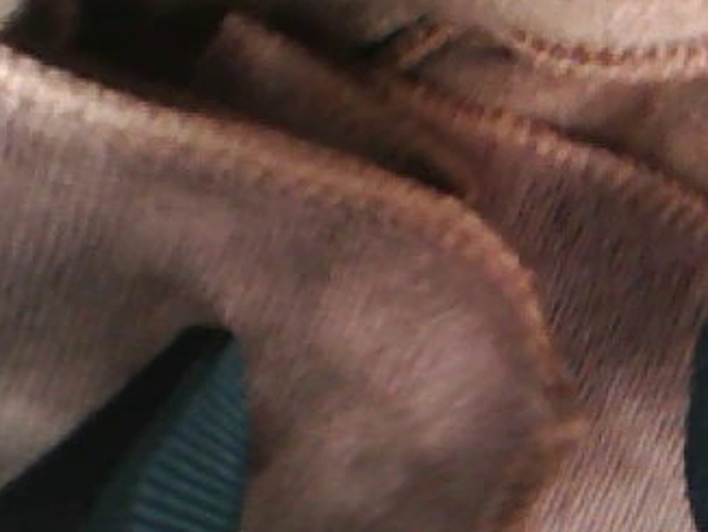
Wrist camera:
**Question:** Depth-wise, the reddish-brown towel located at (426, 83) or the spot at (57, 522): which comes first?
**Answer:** the spot at (57, 522)

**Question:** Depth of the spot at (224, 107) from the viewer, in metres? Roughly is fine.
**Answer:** 0.12 metres

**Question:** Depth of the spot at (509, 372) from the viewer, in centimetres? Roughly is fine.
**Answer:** 12 centimetres

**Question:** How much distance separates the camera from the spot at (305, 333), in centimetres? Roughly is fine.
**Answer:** 12 centimetres

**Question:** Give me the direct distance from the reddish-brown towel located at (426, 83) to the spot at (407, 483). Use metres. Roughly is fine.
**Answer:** 0.05 metres

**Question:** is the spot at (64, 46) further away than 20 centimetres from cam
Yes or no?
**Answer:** no

